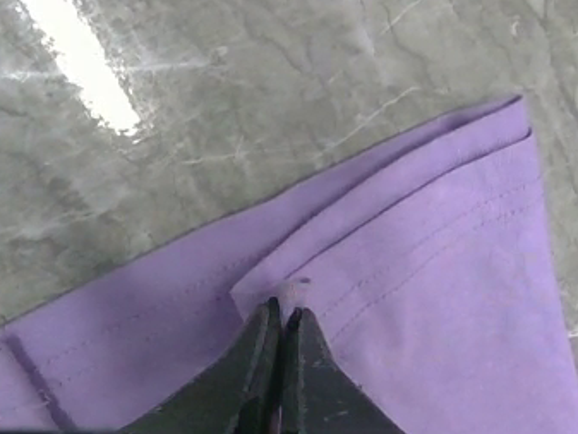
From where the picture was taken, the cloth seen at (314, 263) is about 18.7 centimeters away.
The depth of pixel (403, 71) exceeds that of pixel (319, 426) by 11.0 centimeters.
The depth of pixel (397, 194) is 19.4 centimeters.
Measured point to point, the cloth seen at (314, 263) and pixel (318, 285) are 0.7 centimeters apart.
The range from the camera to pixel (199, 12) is 17.0 centimeters.
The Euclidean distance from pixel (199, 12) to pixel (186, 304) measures 7.4 centimeters.
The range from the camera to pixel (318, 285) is 18.8 centimeters.
